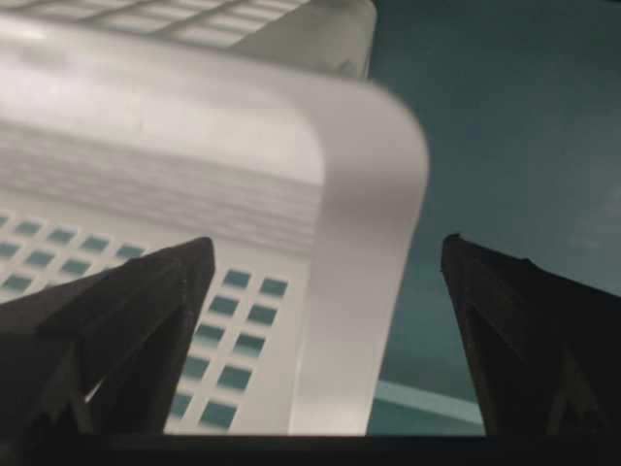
The distance between the lens and point [350, 267] is 116 mm.
As far as I can tell, point [526, 317] is 104 mm from the camera.
The vector from point [506, 195] to point [325, 304] has a length of 130 mm.
From the lens, point [325, 304] is about 122 mm away.
From the lens, point [186, 114] is about 239 mm away.
Taking depth into account, point [526, 317] and point [186, 114] are 169 mm apart.
The range from the camera to point [506, 195] is 229 mm.
The image puts point [43, 188] at a depth of 274 mm.
